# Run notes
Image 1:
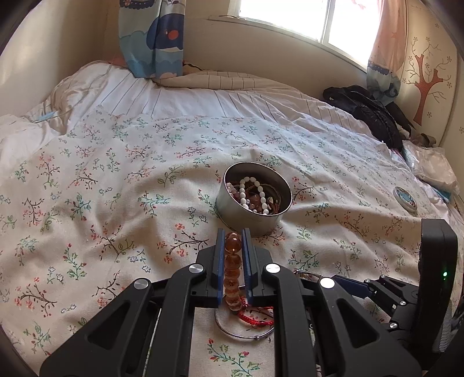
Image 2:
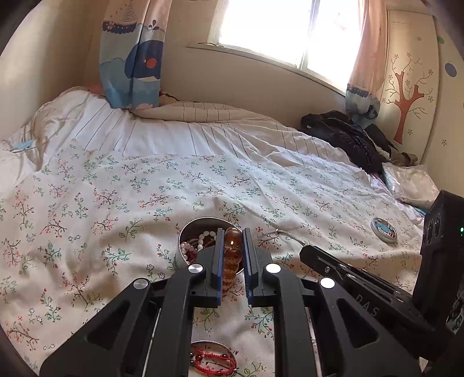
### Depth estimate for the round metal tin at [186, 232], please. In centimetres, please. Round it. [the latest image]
23 cm

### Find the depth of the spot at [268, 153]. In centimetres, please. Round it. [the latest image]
66 cm

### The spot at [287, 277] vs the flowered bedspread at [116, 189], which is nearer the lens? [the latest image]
the spot at [287, 277]

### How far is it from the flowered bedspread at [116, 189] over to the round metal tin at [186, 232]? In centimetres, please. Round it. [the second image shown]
21 cm

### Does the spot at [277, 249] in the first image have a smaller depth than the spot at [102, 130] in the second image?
yep

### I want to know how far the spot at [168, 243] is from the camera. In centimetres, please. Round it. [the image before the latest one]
18 cm

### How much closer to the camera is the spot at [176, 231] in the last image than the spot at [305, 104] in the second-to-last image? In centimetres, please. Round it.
43 cm

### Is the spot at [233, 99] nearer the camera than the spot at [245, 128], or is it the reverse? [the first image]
the spot at [245, 128]

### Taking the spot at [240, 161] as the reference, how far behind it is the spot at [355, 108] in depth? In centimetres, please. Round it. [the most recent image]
48 cm

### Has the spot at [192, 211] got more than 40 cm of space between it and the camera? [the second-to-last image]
nope

